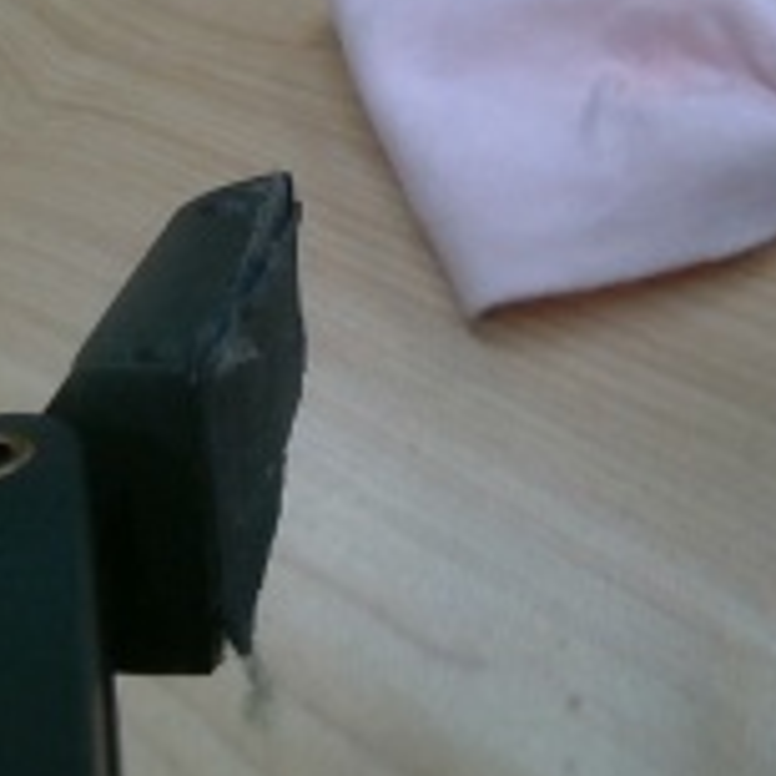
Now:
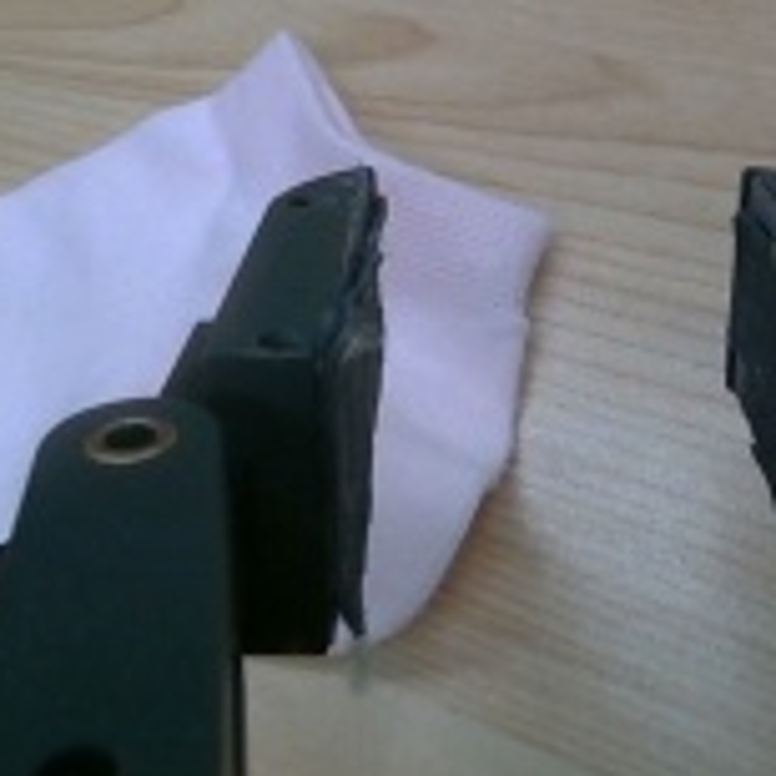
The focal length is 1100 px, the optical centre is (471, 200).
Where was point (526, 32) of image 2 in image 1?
out of view
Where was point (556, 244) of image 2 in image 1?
out of view
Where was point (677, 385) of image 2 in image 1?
out of view
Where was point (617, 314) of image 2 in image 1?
out of view
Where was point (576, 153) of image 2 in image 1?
out of view
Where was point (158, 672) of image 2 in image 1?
on the gripper
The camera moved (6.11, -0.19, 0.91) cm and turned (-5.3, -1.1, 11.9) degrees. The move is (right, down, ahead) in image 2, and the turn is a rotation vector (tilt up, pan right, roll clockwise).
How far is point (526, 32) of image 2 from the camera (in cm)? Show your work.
In image 1: out of view, so can't triangulate
Depth by eye ≈ 18.2 cm
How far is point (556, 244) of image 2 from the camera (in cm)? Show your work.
In image 1: out of view, so can't triangulate
Depth by eye ≈ 16.0 cm
